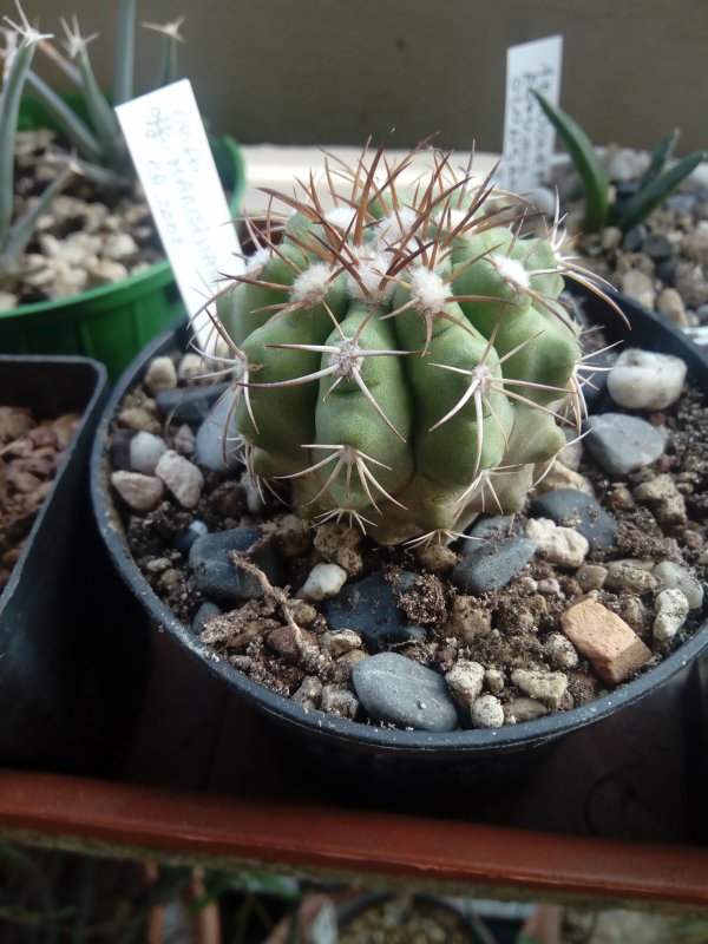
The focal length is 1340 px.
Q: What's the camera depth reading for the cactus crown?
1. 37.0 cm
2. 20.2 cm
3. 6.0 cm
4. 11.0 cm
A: 2
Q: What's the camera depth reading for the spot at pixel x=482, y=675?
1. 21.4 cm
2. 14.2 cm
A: 1
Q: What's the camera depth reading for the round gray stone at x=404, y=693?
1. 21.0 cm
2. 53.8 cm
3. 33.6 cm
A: 1
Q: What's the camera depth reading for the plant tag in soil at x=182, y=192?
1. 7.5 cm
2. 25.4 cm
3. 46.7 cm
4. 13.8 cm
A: 2
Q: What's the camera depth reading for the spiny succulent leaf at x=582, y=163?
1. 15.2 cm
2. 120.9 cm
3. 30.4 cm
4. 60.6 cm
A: 3
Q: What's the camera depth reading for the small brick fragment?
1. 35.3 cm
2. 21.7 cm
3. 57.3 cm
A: 2
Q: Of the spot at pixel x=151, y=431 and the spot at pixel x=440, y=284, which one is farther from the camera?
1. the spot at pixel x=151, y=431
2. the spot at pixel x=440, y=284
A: 1
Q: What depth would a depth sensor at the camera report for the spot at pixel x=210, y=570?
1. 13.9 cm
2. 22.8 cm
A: 2
